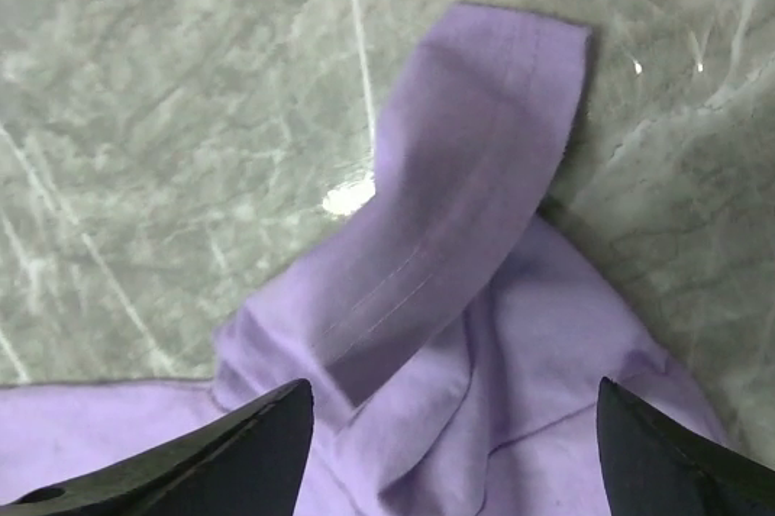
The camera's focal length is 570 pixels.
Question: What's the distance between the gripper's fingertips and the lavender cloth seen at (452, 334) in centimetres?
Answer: 2.3 cm.

